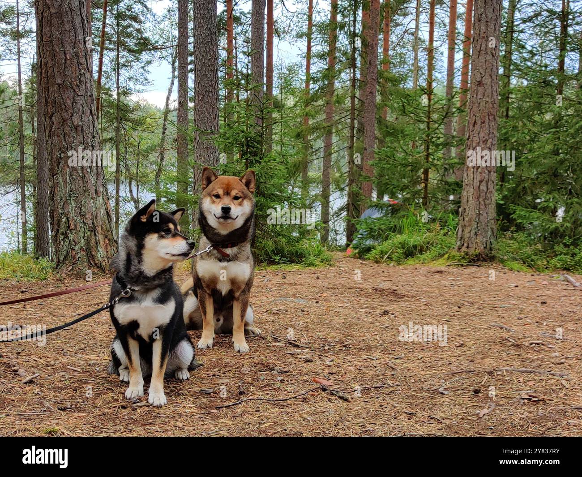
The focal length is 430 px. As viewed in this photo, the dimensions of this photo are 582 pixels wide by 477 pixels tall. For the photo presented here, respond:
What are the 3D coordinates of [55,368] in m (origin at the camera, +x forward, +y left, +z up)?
(3.88, 2.12, -1.17)

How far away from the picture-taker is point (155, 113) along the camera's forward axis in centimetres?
2719

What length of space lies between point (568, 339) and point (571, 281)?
3.61 m

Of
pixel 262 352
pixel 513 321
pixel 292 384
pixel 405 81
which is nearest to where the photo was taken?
pixel 292 384

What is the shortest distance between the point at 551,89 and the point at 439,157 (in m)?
3.50

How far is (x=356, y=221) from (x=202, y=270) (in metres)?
8.52

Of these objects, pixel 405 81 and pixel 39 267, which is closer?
pixel 39 267

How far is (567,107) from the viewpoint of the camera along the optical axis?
34.6 feet

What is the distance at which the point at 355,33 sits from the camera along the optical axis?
53.0 feet

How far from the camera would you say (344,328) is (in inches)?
214

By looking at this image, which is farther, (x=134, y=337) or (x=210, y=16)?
(x=210, y=16)

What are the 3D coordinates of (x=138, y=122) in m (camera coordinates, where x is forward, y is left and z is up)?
(21.50, 7.60, 5.76)

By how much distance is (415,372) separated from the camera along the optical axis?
13.2 ft

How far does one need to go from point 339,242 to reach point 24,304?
55.4 ft

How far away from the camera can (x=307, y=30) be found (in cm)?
1978

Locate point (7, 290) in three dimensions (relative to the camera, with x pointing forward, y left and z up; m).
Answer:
(6.92, 4.55, -0.84)

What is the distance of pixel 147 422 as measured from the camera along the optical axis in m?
2.98

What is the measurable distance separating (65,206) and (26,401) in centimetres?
453

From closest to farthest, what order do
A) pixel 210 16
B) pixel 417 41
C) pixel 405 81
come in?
pixel 210 16
pixel 405 81
pixel 417 41

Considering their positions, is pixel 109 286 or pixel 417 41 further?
pixel 417 41

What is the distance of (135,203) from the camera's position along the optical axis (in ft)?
76.7

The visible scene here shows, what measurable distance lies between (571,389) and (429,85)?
30.5ft

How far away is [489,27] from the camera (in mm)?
9125
